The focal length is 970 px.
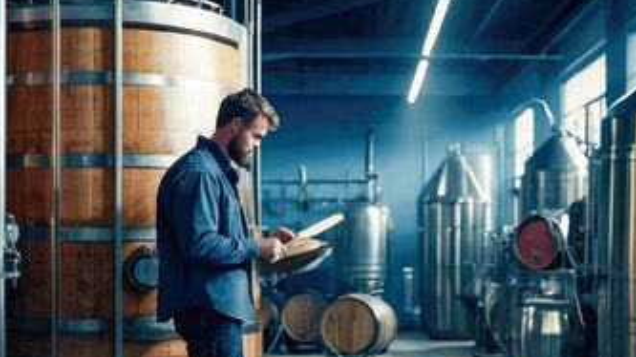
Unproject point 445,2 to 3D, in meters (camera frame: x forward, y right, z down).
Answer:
(11.75, 1.52, -2.09)

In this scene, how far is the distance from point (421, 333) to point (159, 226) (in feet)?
43.7

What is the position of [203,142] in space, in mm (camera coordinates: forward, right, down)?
(4694, -557, -175)

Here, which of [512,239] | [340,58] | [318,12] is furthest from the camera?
[340,58]

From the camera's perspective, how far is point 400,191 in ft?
64.6

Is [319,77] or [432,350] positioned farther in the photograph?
[319,77]

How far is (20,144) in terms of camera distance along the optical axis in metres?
4.72

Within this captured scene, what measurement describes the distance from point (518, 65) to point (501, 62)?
1.60ft

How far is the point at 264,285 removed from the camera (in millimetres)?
15321

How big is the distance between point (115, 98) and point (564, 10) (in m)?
11.4

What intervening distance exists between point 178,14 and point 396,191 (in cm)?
1497

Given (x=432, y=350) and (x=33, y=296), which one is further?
(x=432, y=350)

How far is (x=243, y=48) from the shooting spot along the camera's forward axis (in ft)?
18.2

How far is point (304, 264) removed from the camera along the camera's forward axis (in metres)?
5.07

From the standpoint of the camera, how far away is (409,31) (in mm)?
17125

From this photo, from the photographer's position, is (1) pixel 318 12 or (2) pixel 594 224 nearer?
(2) pixel 594 224

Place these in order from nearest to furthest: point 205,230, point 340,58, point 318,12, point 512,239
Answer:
point 205,230
point 512,239
point 318,12
point 340,58

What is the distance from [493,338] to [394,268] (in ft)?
27.0

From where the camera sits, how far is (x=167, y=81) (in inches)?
190

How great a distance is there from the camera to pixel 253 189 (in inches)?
224

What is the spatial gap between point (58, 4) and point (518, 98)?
15.1 metres

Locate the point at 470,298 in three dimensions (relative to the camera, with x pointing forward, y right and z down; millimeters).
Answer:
(13728, 2160, 1706)

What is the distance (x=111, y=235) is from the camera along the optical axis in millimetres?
4666
